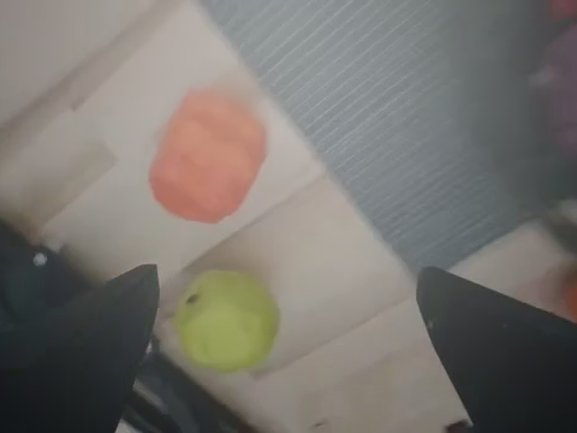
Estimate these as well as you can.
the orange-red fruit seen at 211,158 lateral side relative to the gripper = Left
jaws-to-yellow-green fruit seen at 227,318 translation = 32 millimetres left, 92 millimetres down, 121 millimetres forward
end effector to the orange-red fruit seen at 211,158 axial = 95 millimetres
